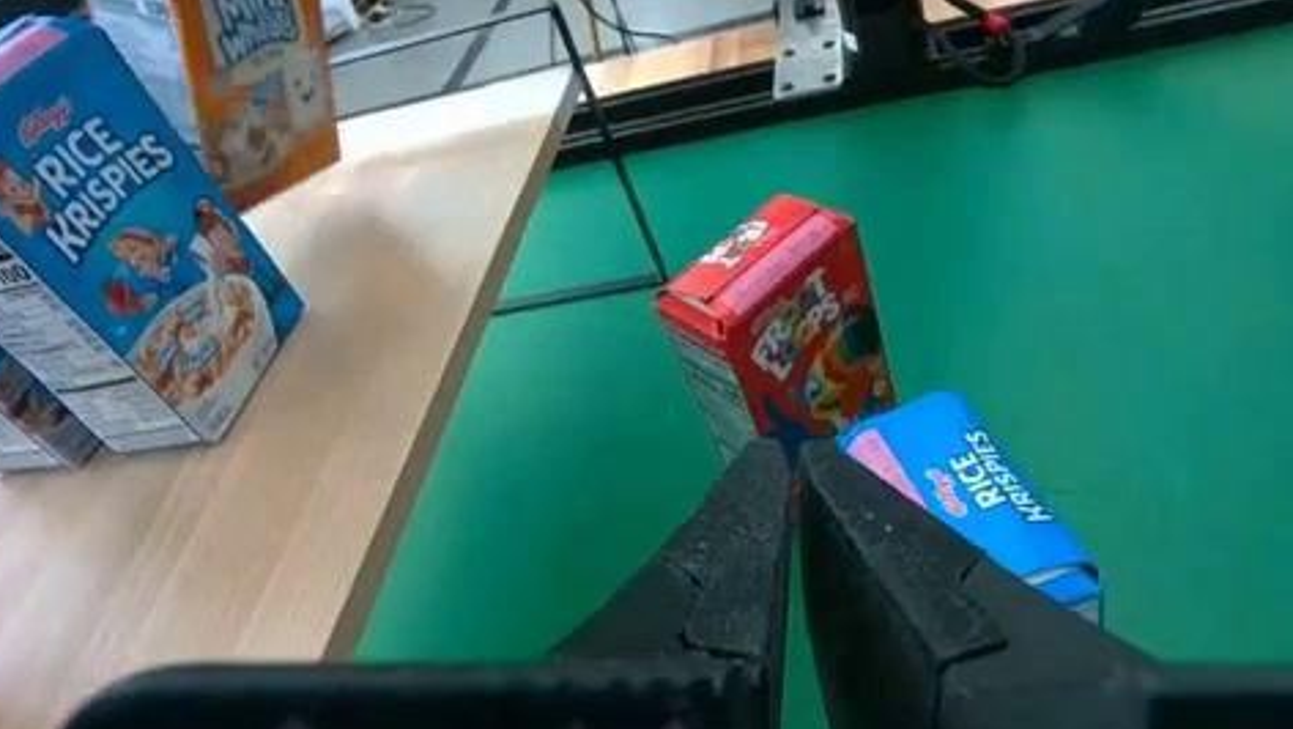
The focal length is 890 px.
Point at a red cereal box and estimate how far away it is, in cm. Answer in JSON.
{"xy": [768, 305], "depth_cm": 31.9}
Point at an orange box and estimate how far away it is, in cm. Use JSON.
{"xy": [201, 4], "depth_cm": 32.5}
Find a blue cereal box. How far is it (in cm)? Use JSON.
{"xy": [26, 176], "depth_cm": 24.7}
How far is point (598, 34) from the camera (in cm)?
131.1
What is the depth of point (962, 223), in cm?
50.7
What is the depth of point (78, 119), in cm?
26.5
